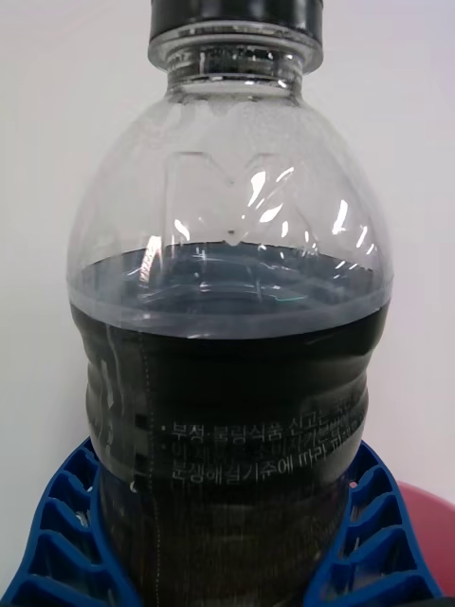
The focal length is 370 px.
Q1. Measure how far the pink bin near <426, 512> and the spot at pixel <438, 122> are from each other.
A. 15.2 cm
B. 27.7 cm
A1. B

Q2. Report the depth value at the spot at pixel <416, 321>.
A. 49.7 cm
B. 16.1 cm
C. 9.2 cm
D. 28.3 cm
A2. D

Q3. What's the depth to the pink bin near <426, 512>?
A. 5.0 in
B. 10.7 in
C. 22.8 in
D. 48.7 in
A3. B

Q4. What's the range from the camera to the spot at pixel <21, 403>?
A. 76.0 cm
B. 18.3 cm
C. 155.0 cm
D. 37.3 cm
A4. B

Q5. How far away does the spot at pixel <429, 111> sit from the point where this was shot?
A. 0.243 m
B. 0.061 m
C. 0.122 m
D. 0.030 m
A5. A

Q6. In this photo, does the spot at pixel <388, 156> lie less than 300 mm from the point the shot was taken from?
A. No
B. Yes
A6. B

